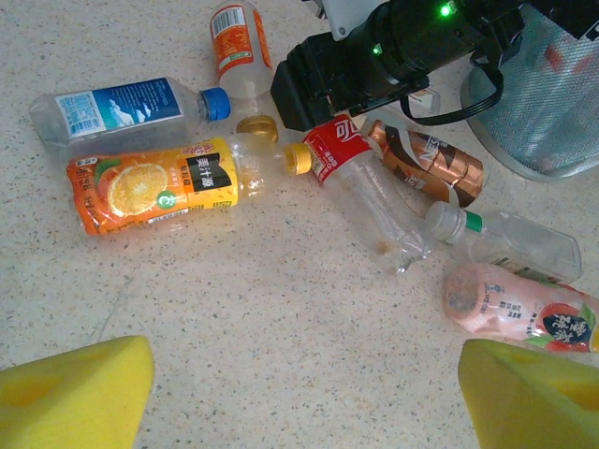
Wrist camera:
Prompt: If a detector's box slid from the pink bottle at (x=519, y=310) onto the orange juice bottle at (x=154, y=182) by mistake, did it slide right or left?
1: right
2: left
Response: 2

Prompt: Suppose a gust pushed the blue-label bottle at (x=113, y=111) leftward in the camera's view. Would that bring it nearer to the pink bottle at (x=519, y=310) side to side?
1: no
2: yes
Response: 1

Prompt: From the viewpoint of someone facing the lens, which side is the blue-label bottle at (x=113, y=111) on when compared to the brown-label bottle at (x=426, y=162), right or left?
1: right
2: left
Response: 1

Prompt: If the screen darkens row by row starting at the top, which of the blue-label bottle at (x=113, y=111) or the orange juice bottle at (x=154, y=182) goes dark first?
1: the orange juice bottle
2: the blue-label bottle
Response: 2

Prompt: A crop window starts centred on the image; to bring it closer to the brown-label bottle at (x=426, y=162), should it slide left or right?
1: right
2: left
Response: 1

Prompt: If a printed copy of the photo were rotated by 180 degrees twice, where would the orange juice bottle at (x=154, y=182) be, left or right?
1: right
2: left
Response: 2

